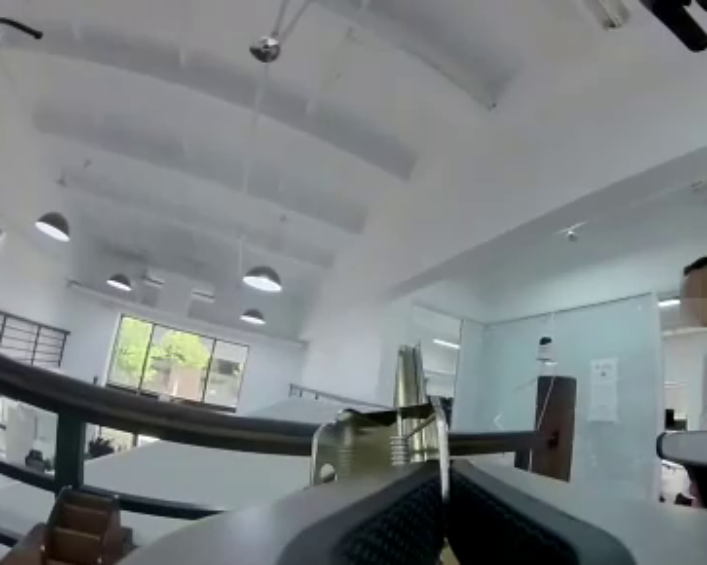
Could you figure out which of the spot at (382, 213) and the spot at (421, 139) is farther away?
The spot at (382, 213).
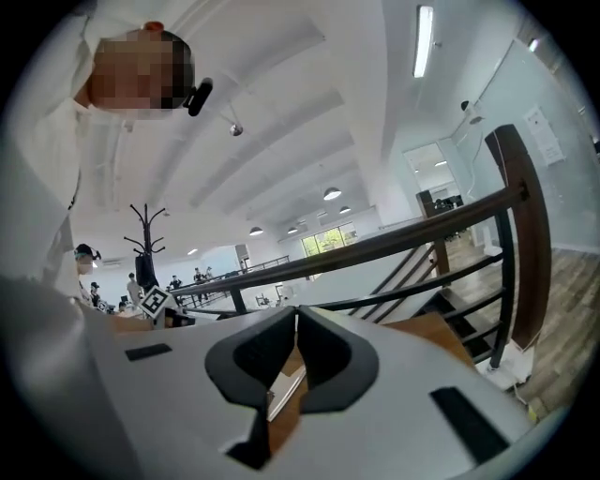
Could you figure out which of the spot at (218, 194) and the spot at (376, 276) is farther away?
The spot at (218, 194).
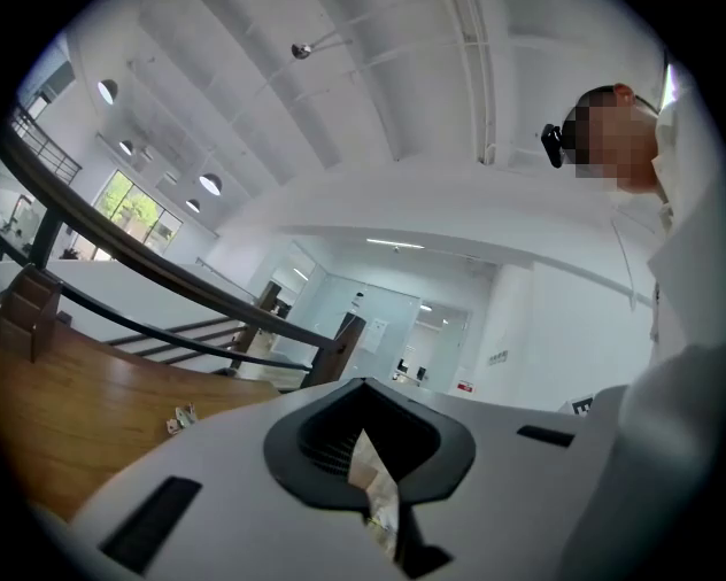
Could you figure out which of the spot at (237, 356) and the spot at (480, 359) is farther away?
The spot at (480, 359).
